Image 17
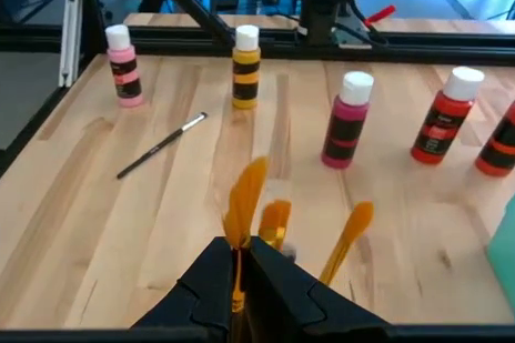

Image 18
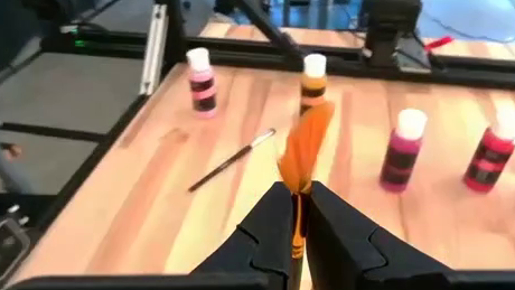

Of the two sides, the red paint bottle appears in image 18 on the right.
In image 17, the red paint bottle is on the right.
